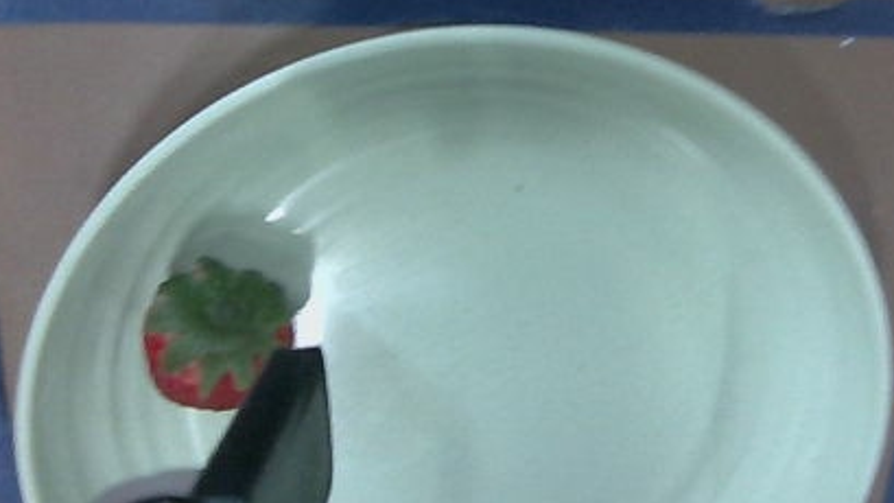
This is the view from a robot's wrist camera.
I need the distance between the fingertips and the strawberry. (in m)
It's 0.098 m.
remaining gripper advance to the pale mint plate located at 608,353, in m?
Approximately 0.086 m.
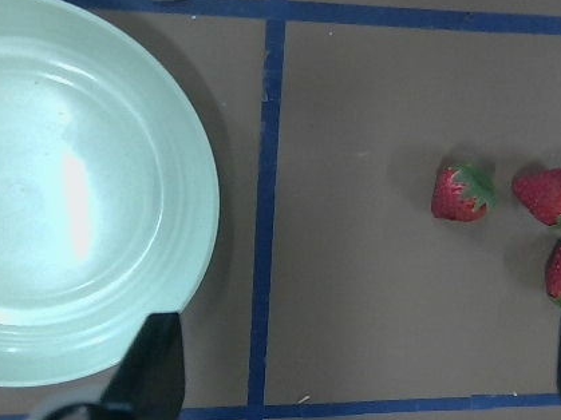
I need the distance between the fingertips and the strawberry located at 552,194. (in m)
It's 0.207 m.
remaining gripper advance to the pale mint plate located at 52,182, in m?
Approximately 0.154 m.
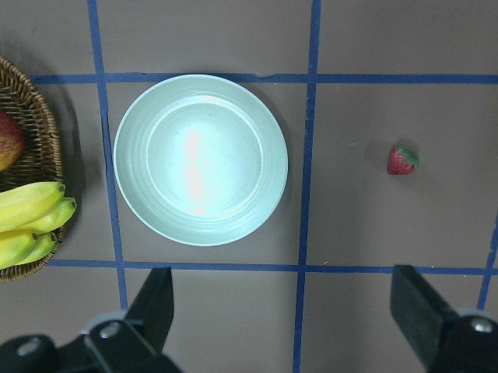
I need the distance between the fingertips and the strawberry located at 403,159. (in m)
It's 0.289 m.
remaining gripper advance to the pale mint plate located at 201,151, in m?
Approximately 0.274 m.
